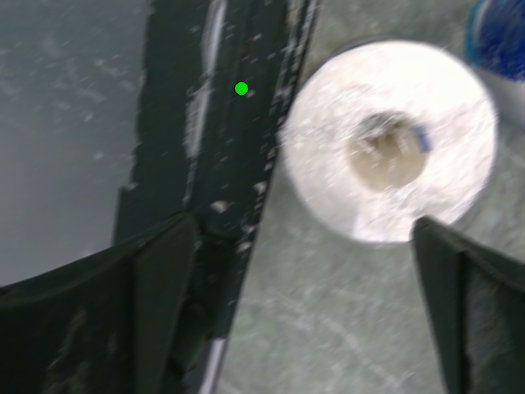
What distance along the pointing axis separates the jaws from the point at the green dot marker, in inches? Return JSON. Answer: {"result_in": 6.1}
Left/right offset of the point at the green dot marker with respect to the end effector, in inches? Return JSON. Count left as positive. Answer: {"left_in": 2.2}
